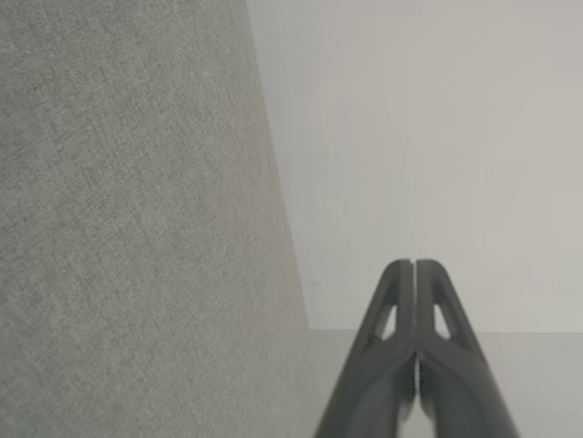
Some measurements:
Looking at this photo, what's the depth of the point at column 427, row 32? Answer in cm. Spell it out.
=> fifty-six centimetres
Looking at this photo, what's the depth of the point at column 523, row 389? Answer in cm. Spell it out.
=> eighty-five centimetres
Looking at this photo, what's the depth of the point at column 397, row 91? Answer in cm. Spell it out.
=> sixty-one centimetres
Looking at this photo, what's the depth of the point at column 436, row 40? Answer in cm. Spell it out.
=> fifty-six centimetres
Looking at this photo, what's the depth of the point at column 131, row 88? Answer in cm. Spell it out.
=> twenty-four centimetres
